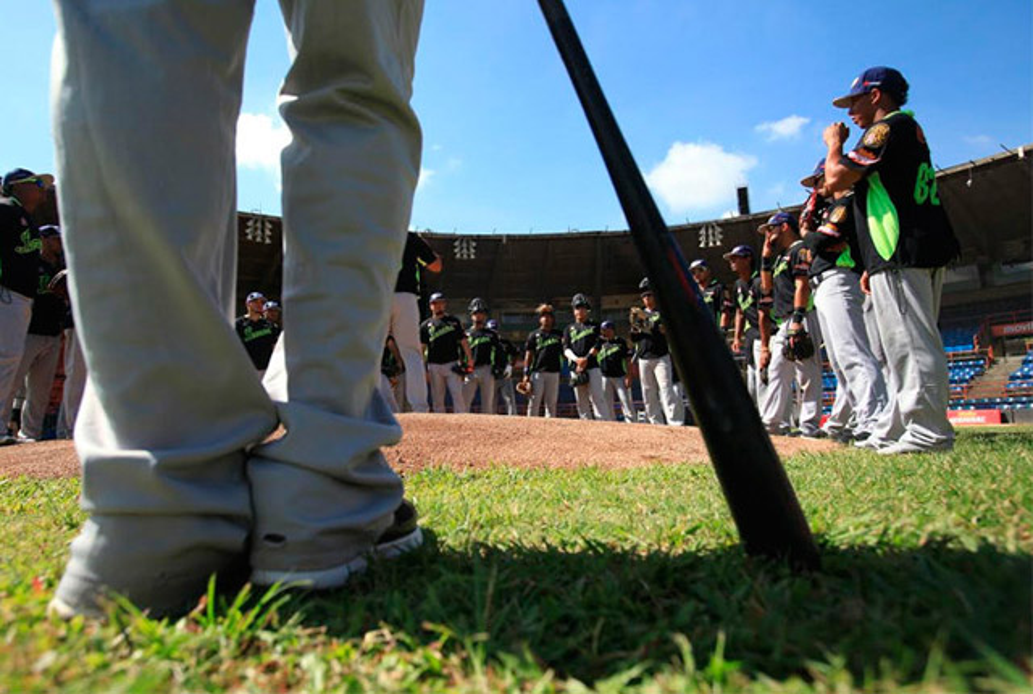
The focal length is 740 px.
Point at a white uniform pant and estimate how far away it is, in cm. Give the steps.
Location: (914, 352)
Edges: (903, 270), (928, 447)
Size in pixels = √((928 − 903)² + (447 − 270)²) = 179 px
Actual size ≈ 75.7 cm
Distance = focal length × actual size ÷ size in pixels = 740 × 75.7 ÷ 179 = 312.9 cm
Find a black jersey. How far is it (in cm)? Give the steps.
Location: (899, 199)
Edges: (883, 118), (912, 267)
Size in pixels = √((912 − 883)² + (267 − 118)²) = 152 px
Actual size ≈ 66.7 cm
Distance = focal length × actual size ÷ size in pixels = 740 × 66.7 ÷ 152 = 324.7 cm
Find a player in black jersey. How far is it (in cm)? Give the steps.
Location: (898, 247)
Edges: (872, 70), (930, 451)
Size in pixels = √((930 − 872)² + (451 − 70)²) = 385 px
Actual size ≈ 166.9 cm
Distance = focal length × actual size ÷ size in pixels = 740 × 166.9 ÷ 385 = 320.8 cm
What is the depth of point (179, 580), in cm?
126.9
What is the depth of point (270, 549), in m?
1.31
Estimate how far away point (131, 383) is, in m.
1.27
